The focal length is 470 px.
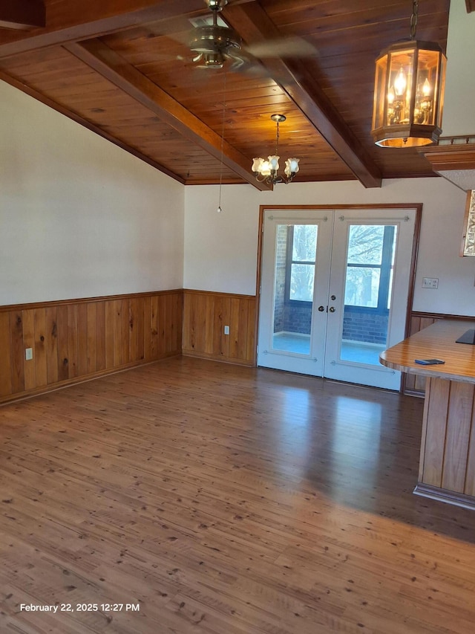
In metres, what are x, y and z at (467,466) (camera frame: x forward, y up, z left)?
(2.85, -0.91, -1.40)

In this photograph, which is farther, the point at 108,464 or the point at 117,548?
the point at 108,464

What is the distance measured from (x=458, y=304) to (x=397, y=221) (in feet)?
3.48

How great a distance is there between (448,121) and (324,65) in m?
0.95

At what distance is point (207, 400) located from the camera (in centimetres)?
465

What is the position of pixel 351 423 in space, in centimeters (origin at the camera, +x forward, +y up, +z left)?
(418, -95, -102)

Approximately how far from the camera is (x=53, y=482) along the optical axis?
116 inches

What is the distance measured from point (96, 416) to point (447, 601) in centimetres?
301

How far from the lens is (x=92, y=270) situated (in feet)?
16.5

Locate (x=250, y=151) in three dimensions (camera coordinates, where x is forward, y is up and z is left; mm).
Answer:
(4977, 1768, -139)

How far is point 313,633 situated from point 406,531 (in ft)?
3.15

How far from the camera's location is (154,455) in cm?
338

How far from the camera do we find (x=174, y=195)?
20.0 ft

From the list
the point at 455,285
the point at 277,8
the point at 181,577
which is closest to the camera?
the point at 181,577

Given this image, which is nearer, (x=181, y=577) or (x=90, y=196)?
(x=181, y=577)

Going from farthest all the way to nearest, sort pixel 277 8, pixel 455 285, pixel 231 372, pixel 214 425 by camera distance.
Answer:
pixel 231 372 > pixel 455 285 > pixel 214 425 > pixel 277 8

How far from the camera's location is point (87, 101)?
4.21m

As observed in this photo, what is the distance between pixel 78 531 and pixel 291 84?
308 centimetres

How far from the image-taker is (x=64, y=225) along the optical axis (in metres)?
4.64

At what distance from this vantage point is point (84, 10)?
279 centimetres

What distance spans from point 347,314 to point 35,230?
134 inches

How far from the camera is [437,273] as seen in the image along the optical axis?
15.8ft
